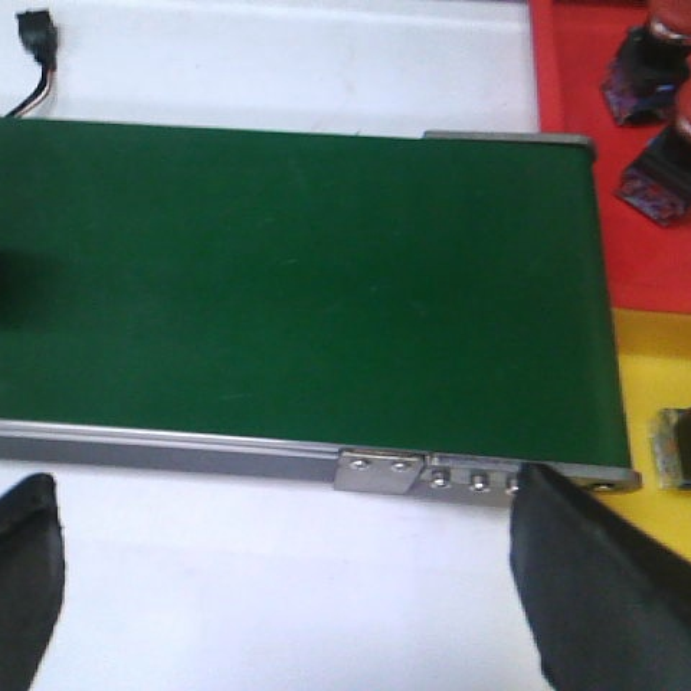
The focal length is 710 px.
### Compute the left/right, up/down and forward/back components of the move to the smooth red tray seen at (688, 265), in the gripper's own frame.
right by 20.7 cm, then down by 2.9 cm, then forward by 26.5 cm

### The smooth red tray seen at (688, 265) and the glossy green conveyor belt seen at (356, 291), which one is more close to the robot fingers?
the glossy green conveyor belt

